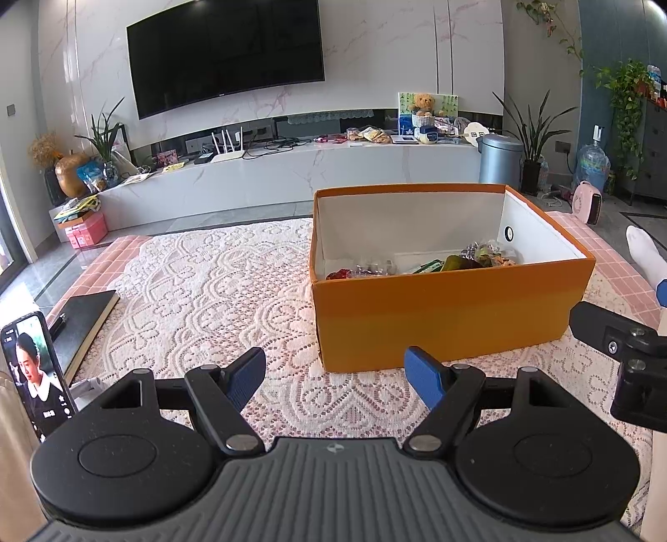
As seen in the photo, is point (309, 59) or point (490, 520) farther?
point (309, 59)

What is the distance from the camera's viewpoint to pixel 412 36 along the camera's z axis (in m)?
1.404

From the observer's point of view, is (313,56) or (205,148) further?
(205,148)

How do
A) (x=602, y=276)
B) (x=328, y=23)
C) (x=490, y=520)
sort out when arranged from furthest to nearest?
(x=328, y=23) > (x=602, y=276) > (x=490, y=520)

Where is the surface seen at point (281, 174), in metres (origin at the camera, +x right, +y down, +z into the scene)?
(-0.303, -0.592, 1.674)

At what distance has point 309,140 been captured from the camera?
5.943 feet

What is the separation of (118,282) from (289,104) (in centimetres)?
158.9

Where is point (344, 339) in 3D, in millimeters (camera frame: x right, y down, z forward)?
(8, 54, 279)

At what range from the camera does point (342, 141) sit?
1723 mm

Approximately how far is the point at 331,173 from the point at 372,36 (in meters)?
0.908

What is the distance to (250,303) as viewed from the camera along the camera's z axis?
0.412 m

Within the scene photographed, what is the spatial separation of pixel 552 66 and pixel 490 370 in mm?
2410

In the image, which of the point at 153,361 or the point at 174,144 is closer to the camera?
the point at 153,361

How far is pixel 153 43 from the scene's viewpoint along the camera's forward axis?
1225 millimetres

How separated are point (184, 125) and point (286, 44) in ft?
2.730

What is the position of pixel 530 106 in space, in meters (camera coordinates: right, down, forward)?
(1.380, -1.219, 1.629)

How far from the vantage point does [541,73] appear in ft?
4.790

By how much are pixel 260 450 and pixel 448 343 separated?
264 millimetres

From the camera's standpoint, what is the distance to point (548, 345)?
1.002 feet

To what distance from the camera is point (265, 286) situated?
44.1 cm

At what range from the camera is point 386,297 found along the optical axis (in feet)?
0.826

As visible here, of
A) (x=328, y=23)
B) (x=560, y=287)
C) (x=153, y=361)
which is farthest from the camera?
(x=328, y=23)

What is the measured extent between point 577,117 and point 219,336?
2.724 metres
